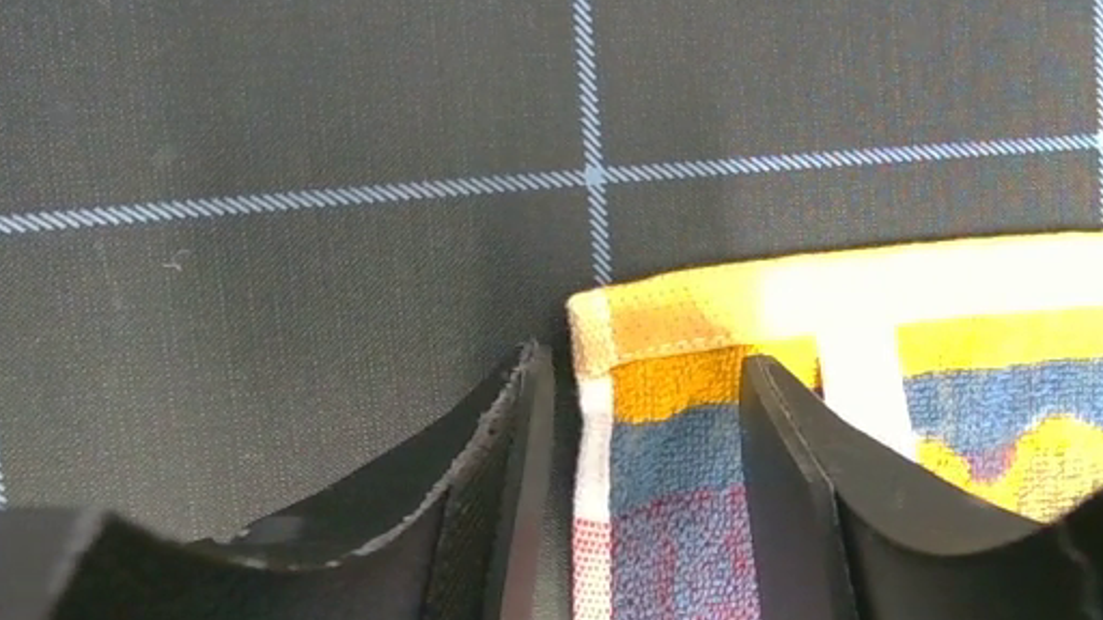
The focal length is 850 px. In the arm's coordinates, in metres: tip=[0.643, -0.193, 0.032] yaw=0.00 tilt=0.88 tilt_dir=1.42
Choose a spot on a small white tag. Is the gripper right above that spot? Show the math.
Small white tag: pixel (860, 356)
Going straight down, the gripper lands at: (640, 363)
Error right in the image ~ 0.043 m
Error up in the image ~ 0.000 m
Image right, in the arm's axes = (cos(yaw), sin(yaw)) = (cos(0.00), sin(0.00)) = (1.000, 0.000)
Image up, in the arm's axes = (-sin(yaw), cos(yaw)) = (0.000, 1.000)
Move = error right * image right + error up * image up = 0.043 * (1.000, 0.000) + 0.000 * (0.000, 1.000) = (0.043, 0.000) m
Target = tip + move = (0.643, -0.193) + (0.043, 0.000) = (0.686, -0.193) m
Distance to move = sqrt(0.043**2 + 0.000**2) = 0.043 m
Lined up (within 0.02 m)? 0.043 >= 0.02, so no
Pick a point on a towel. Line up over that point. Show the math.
Towel: pixel (1056, 367)
Going straight down, the gripper lands at: (640, 363)
Error right in the image ~ 0.084 m
Error up in the image ~ -0.003 m
Image right, in the arm's axes = (cos(yaw), sin(yaw)) = (cos(0.00), sin(0.00)) = (1.000, 0.000)
Image up, in the arm's axes = (-sin(yaw), cos(yaw)) = (0.000, 1.000)
Move = error right * image right + error up * image up = 0.084 * (1.000, 0.000) + (-0.003) * (0.000, 1.000) = (0.084, -0.003) m
Target = tip + move = (0.643, -0.193) + (0.084, -0.003) = (0.727, -0.196) m
Distance to move = sqrt(0.084**2 + (-0.003)**2) = 0.084 m
Already lined up (within 0.02 m)? 0.084 >= 0.02, so no
